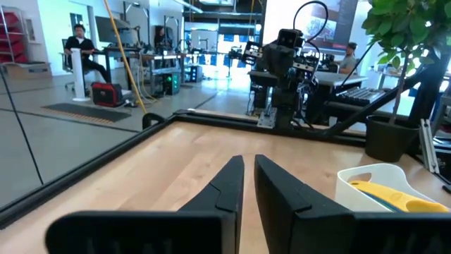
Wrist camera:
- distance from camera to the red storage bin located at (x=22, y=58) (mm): 4787
